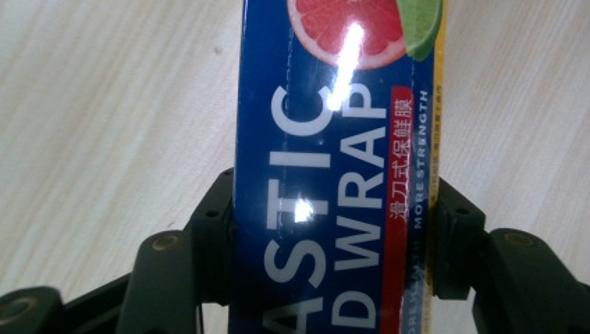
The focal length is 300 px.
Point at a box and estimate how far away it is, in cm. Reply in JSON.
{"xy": [341, 93], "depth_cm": 7.5}
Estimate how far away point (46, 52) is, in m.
0.122
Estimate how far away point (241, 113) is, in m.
0.077
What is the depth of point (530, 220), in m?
0.144
